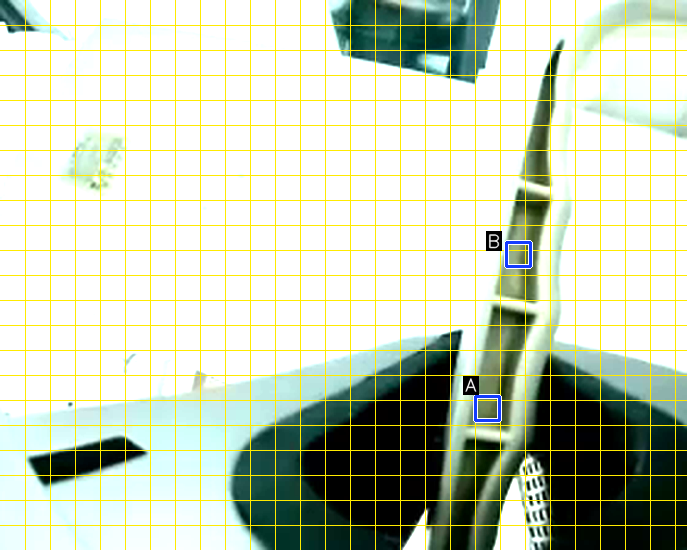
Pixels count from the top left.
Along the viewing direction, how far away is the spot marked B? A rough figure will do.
9 cm
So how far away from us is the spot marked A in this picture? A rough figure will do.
10 cm
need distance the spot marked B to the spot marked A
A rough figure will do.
4 cm
